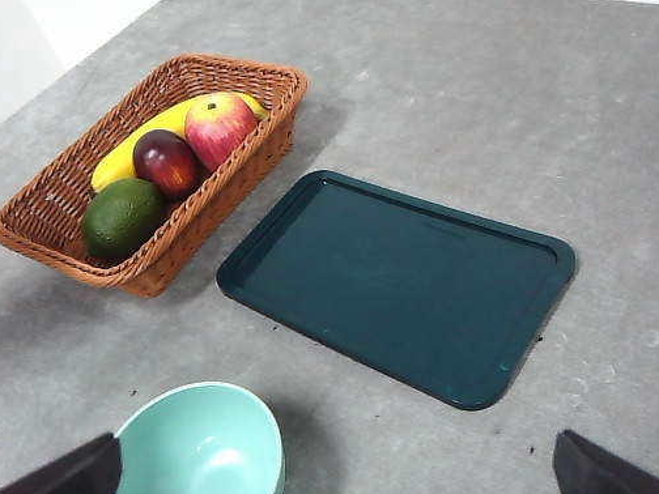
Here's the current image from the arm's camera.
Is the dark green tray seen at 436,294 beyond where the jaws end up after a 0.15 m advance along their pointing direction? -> Yes
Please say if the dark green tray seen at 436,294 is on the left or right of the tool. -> It's right for the dark green tray seen at 436,294.
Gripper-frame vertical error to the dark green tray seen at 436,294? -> The up/down offset of the dark green tray seen at 436,294 from the tool axis, in the gripper frame, is 0.083 m down.
